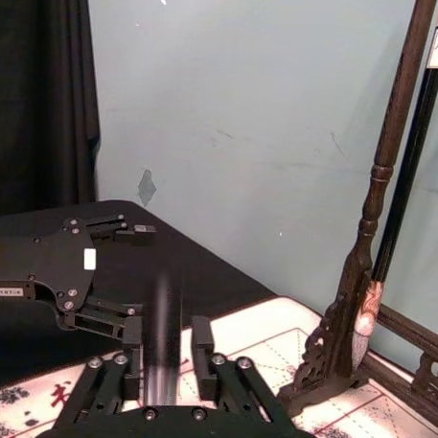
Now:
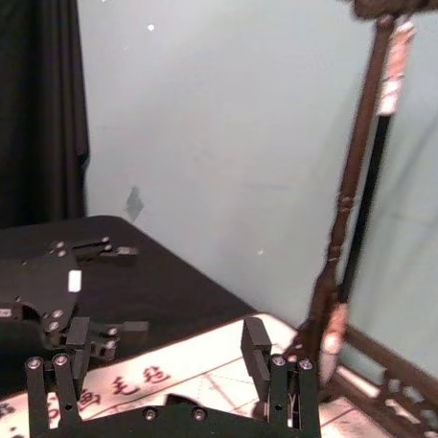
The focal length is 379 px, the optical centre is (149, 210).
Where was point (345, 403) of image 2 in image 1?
[374, 388]
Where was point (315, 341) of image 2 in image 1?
[346, 323]
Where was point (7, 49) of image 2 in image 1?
[15, 30]
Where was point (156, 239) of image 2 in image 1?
[170, 223]
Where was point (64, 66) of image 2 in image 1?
[73, 47]
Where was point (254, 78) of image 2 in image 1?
[274, 49]
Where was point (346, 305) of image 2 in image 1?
[380, 284]
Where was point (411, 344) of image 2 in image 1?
out of view
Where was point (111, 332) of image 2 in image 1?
[129, 312]
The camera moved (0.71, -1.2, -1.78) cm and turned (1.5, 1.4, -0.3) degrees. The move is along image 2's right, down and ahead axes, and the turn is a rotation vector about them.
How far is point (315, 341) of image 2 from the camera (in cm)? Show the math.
Same point in image 1: (346, 323)
Lens distortion: small
Without the rotation = (346, 323) rotated by (-1.5, -1.4, 0.3) degrees = (335, 333)
Disparity in x = 335 − 315 = 20 px
Pixels from centre = 335 − 149 = 186 px
Depth = (focal length × move right − pixels from centre × move ahead) ÷ disparity = (379 × 0.71 − 186 × (-1.78)) ÷ 20 = (269.09 − (-331.08)) ÷ 20 = 600.17 ÷ 20 = 30.0 cm
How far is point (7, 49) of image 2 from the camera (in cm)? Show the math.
Same point in image 1: (15, 30)
Lens distortion: small
Without the rotation = (15, 30) rotated by (-1.5, -1.4, 0.3) degrees = (7, 40)
Disparity in y = 40 − 49 = -9 px, too small to triangulate
Depth ≈ 80.9 cm
